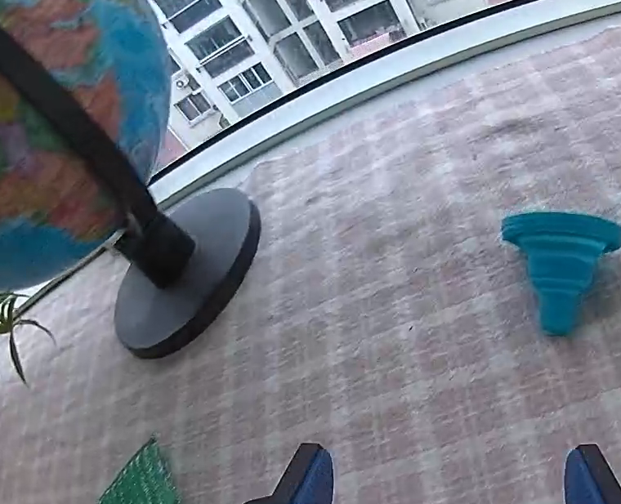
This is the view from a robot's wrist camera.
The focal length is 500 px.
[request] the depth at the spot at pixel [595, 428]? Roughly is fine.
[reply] It's 18 cm away.
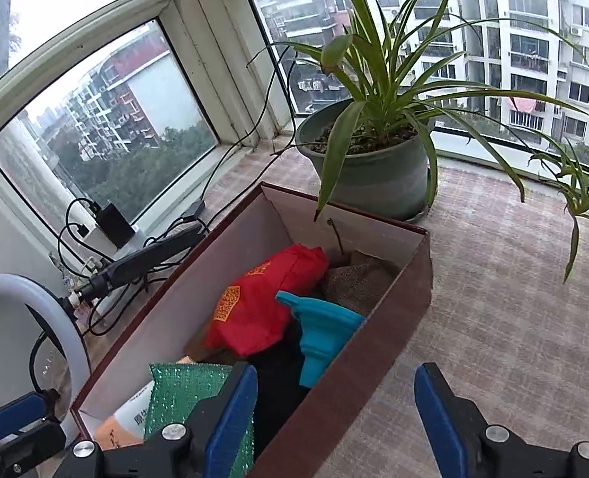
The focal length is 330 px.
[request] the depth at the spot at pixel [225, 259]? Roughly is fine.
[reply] It's 33 cm away.
